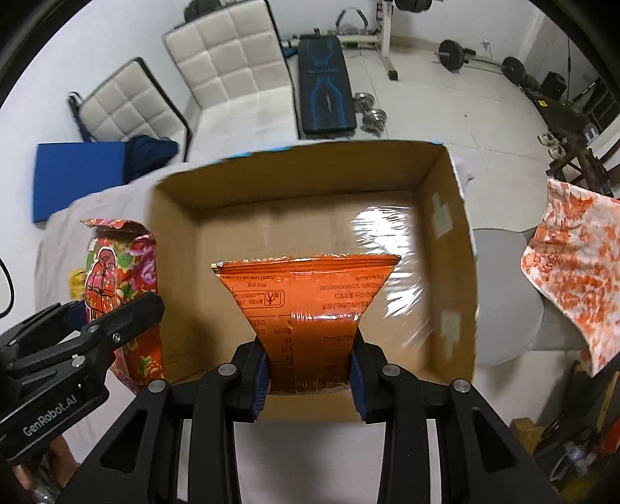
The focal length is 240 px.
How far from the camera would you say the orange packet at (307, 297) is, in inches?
Around 3.7 in.
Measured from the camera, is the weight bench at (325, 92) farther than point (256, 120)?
Yes
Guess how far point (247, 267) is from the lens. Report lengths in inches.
Depth: 3.9 in.
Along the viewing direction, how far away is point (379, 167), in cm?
It's about 25.2 cm away.
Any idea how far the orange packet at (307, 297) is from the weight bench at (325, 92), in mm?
About 1384 mm, straight-line.
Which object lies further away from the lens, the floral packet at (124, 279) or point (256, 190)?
Farther: point (256, 190)
